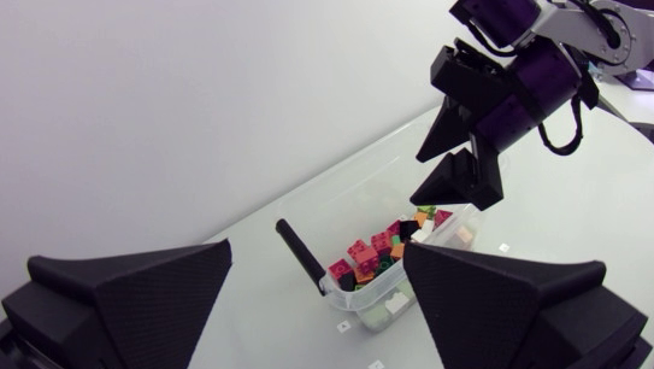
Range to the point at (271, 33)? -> 20.0 inches, roughly.
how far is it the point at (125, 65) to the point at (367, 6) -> Around 22.6 inches.
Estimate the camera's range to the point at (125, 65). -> Depth: 14.9 inches.
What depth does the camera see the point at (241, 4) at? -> Its depth is about 17.5 inches.
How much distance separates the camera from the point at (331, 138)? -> Estimated at 27.4 inches.
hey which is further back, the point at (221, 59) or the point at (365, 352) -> The more distant is the point at (221, 59).
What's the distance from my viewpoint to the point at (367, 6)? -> 22.8 inches, roughly.
